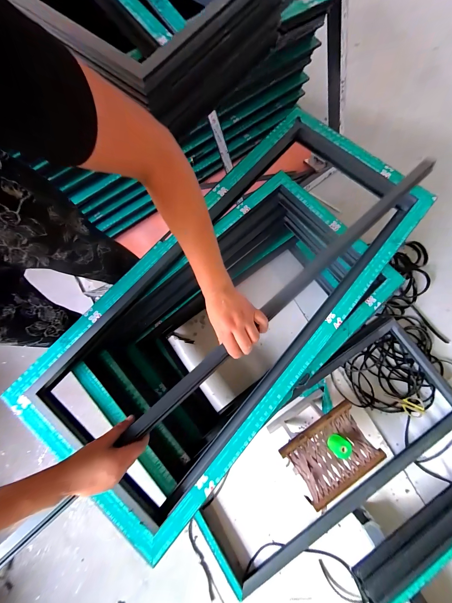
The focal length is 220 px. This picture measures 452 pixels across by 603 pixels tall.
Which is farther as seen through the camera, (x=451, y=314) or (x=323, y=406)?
(x=451, y=314)

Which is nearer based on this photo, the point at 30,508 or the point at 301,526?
the point at 30,508

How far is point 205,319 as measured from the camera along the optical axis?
1.197 m

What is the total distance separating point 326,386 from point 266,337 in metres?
0.382

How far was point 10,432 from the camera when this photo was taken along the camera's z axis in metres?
1.086

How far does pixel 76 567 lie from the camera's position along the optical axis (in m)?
0.903

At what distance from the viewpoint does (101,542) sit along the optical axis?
92.3cm

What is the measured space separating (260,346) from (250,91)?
3.997ft

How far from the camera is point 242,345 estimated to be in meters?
0.380

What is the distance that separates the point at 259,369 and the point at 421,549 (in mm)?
893

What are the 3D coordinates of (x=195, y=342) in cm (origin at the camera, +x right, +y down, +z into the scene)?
(-15.6, 22.4, 116.5)

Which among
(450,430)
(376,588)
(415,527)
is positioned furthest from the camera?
(450,430)

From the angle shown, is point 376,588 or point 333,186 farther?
point 333,186

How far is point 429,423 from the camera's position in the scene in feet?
3.386

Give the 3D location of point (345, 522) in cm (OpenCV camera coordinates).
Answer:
(53.5, 99.0, 93.6)

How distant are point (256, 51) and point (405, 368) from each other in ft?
4.482

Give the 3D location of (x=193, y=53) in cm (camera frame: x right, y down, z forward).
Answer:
(-6.0, -46.9, 45.6)

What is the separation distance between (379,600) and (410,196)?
4.515ft

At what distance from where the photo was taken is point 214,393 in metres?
1.089

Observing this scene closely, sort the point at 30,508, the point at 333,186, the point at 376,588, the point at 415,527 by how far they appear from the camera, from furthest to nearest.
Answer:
the point at 333,186 → the point at 415,527 → the point at 376,588 → the point at 30,508

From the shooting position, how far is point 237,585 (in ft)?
2.774

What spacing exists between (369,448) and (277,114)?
1698 millimetres

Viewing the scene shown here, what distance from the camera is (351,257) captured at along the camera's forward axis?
799 mm
